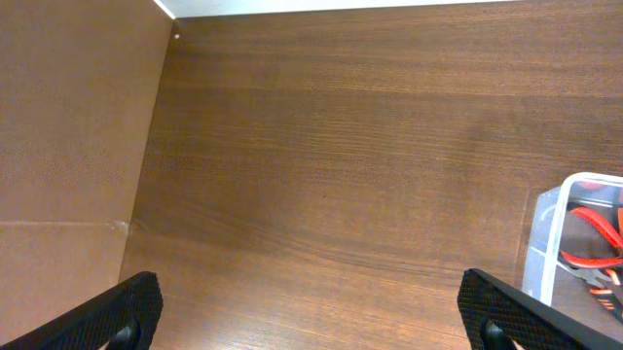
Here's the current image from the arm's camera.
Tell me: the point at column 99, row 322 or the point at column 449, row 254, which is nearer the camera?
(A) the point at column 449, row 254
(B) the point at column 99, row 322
(B) the point at column 99, row 322
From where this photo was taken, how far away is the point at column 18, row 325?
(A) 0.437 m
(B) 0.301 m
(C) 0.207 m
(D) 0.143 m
(A) 0.437 m
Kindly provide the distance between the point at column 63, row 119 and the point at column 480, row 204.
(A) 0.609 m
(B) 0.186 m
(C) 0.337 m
(A) 0.609 m
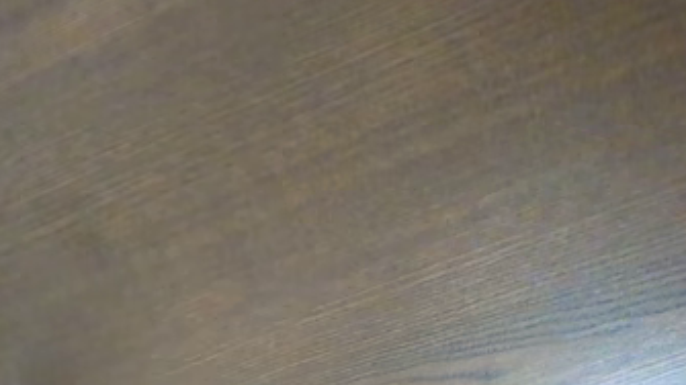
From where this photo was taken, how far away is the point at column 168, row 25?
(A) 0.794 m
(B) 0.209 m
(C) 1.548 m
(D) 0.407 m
(D) 0.407 m
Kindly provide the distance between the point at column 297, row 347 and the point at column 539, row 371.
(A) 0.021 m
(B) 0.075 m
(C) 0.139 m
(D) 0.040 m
(C) 0.139 m
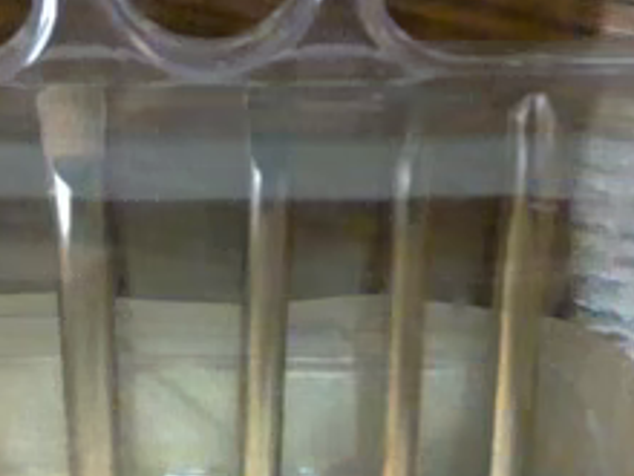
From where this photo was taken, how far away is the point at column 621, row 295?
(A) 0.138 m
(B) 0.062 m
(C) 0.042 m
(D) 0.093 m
(D) 0.093 m
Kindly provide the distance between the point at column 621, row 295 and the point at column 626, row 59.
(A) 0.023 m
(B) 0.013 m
(A) 0.023 m
